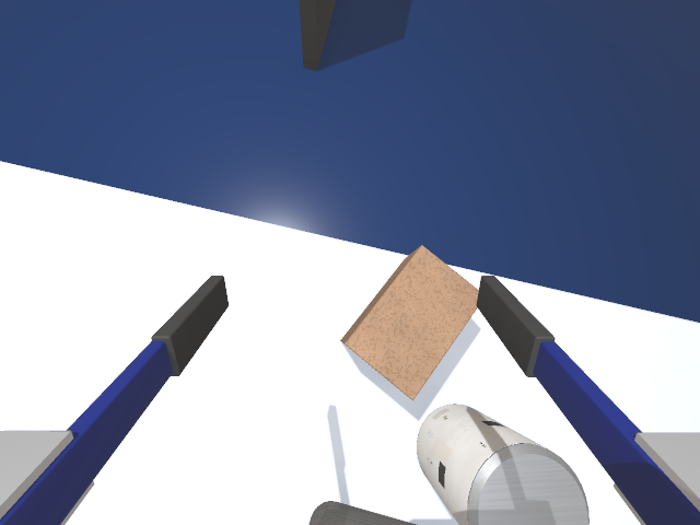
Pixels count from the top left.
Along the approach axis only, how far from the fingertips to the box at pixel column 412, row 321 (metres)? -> The forward distance from the fingertips along the tool axis to the box at pixel column 412, row 321 is 0.096 metres.
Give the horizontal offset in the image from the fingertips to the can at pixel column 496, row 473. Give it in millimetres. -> The side-to-side move that centers the gripper on the can at pixel column 496, row 473 is 83 millimetres to the right.
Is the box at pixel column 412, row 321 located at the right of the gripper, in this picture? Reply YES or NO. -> YES
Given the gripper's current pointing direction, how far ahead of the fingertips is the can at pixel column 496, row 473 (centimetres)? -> The approach-axis offset between the TCP and the can at pixel column 496, row 473 is 0.7 centimetres.
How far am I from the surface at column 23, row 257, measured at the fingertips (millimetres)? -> The gap between the jaw tips and the surface at column 23, row 257 is about 333 millimetres.
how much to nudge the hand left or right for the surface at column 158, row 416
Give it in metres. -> The TCP must translate sideways to align with the surface at column 158, row 416, by 0.165 metres to the left.
